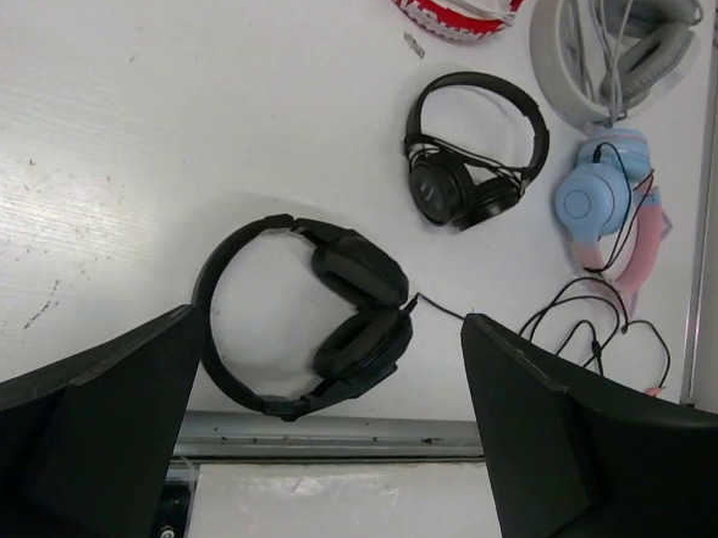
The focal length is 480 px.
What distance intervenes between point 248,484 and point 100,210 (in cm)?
25.7

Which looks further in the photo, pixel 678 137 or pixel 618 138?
pixel 678 137

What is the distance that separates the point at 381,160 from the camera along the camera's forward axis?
1.565ft

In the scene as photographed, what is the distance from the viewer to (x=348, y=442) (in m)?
0.46

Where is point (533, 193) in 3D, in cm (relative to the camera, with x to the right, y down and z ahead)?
(20.8, -9.1, 57.7)

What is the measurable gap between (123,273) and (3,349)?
95 millimetres

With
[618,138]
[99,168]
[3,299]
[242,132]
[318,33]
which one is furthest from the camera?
[618,138]

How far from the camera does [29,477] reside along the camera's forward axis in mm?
70

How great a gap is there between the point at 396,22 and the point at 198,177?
26.1cm

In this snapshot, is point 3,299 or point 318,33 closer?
point 3,299

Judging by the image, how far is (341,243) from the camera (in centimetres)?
39.7

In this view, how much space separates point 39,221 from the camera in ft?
1.12

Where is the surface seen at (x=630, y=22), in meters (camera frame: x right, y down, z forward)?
(0.351, -0.319, 0.618)

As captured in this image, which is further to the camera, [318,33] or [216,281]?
[318,33]

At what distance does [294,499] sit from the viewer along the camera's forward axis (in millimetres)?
430

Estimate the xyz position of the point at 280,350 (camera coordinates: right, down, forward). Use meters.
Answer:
(-0.071, 0.073, 0.429)

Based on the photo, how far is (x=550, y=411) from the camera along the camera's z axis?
84 millimetres

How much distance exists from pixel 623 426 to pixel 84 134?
1.304 feet

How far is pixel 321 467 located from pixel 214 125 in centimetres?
32.0

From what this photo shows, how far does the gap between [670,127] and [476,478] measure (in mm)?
587

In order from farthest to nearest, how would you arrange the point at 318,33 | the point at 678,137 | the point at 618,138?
the point at 678,137 → the point at 618,138 → the point at 318,33

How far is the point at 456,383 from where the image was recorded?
52.4cm

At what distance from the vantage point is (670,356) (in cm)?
72.0
